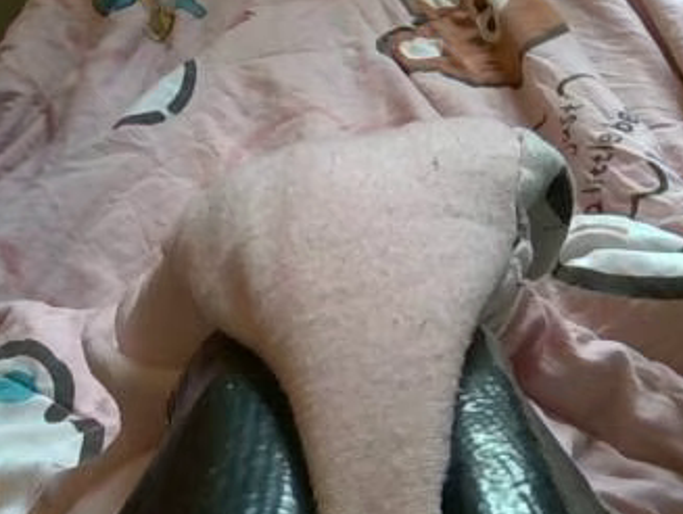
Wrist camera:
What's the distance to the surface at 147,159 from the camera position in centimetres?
60.9 centimetres
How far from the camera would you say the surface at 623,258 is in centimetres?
39.4 centimetres
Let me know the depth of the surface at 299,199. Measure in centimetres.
7.5 centimetres
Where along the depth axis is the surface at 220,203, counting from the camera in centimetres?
7.9 centimetres
